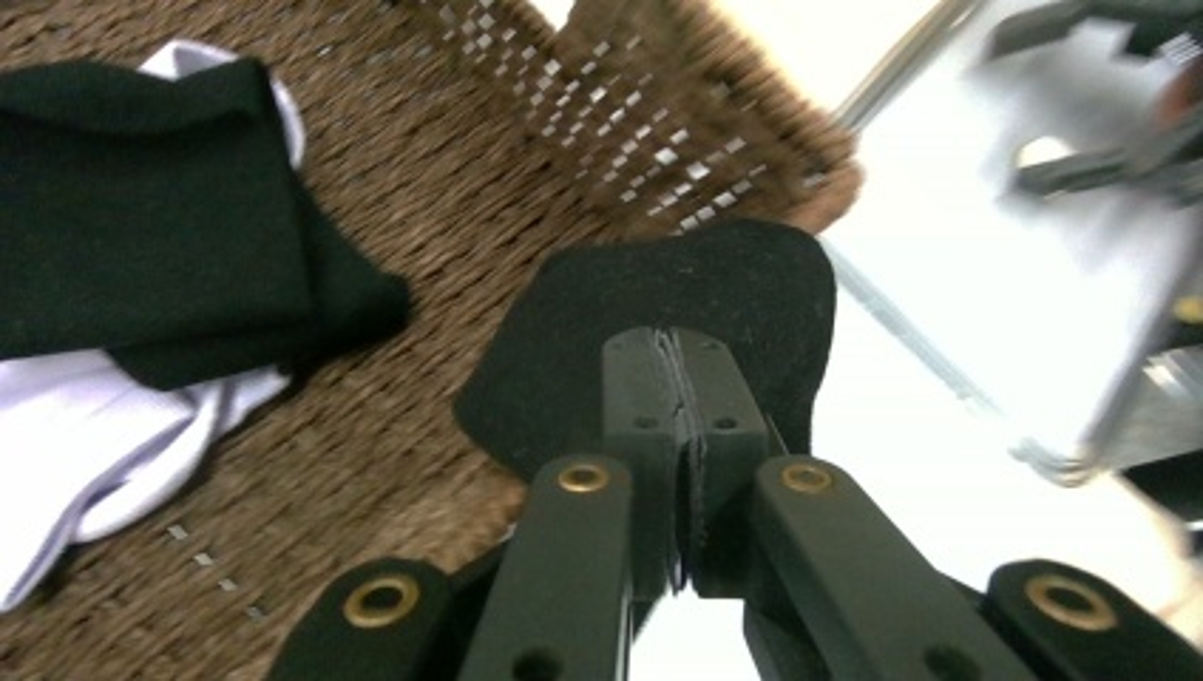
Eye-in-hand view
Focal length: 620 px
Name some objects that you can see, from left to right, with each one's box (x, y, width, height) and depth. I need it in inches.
brown wicker basket: [0, 0, 860, 678]; 9.7 in
white cloth: [0, 40, 304, 573]; 7.0 in

